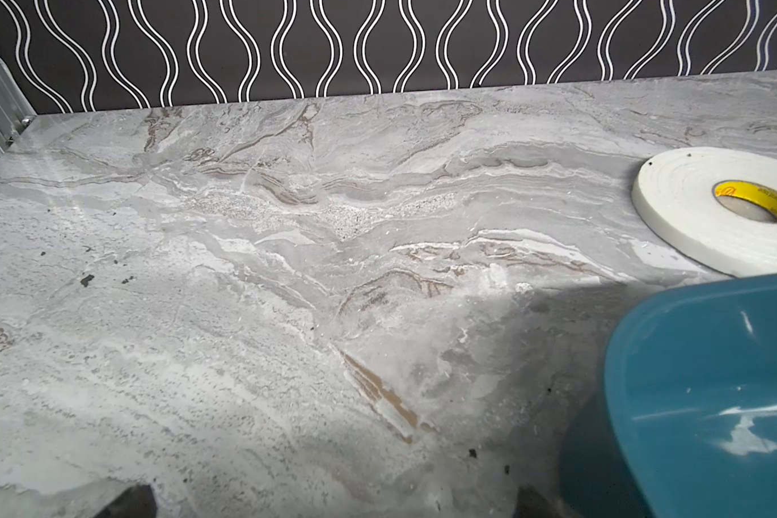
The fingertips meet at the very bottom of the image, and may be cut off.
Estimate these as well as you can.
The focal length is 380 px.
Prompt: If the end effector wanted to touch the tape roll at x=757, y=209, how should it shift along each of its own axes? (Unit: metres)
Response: 0.272 metres right, then 0.023 metres up, then 0.181 metres forward.

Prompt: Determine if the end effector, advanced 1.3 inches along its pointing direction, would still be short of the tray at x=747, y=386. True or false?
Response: True.

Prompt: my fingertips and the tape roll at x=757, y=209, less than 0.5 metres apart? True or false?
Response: True.

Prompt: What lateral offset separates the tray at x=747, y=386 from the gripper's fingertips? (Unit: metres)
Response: 0.164 metres right.

